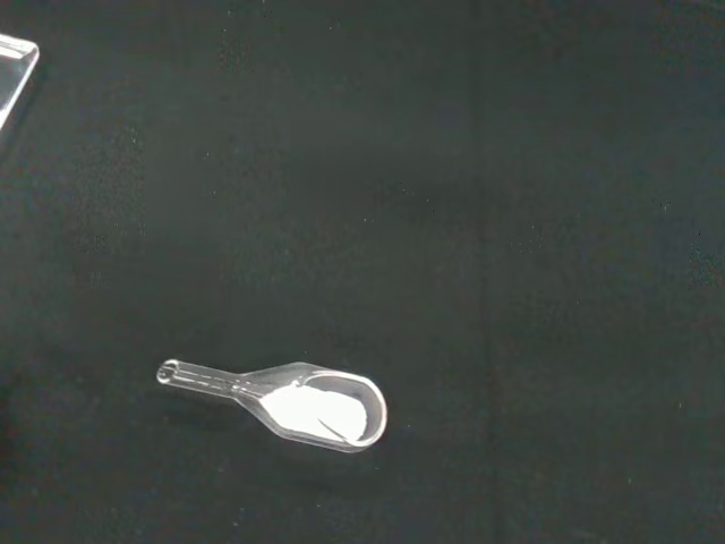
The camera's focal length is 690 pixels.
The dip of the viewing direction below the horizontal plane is 57°.
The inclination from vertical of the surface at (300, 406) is 62°.
